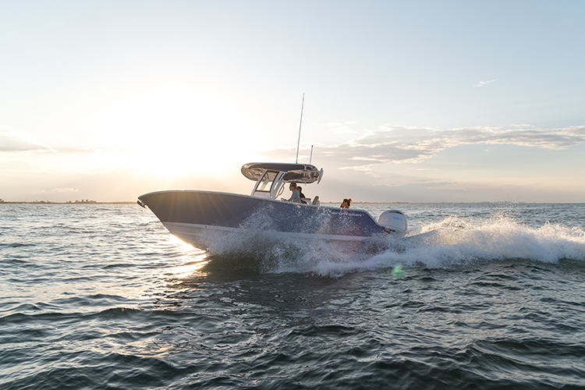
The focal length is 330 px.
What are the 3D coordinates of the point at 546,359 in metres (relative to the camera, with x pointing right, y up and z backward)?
(2.93, -1.90, -3.79)

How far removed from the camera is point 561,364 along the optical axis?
3.67m

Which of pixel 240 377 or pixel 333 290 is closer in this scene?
pixel 240 377

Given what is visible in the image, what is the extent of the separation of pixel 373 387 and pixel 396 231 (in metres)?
8.27

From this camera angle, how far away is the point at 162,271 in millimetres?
9297

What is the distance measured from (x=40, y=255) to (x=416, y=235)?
520 inches

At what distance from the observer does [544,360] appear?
148 inches

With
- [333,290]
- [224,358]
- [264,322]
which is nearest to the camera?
[224,358]

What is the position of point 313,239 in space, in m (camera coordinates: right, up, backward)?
(0.63, -1.33, -9.95)

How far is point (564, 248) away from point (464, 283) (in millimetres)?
5613

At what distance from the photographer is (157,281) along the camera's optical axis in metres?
7.93

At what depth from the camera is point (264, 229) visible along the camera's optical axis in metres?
9.43

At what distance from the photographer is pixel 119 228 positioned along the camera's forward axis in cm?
2495

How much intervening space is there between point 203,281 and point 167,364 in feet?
14.0

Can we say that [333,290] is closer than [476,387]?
No

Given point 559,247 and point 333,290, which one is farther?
point 559,247

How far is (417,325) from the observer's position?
15.8 feet

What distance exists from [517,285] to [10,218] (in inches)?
1803

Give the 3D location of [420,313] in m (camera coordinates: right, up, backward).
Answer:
(2.11, -1.94, -5.40)

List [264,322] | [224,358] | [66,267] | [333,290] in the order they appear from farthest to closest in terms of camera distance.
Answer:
[66,267] → [333,290] → [264,322] → [224,358]

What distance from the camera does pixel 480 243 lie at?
11320mm

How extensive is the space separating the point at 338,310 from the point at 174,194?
5847mm

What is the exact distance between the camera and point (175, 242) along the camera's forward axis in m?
16.8
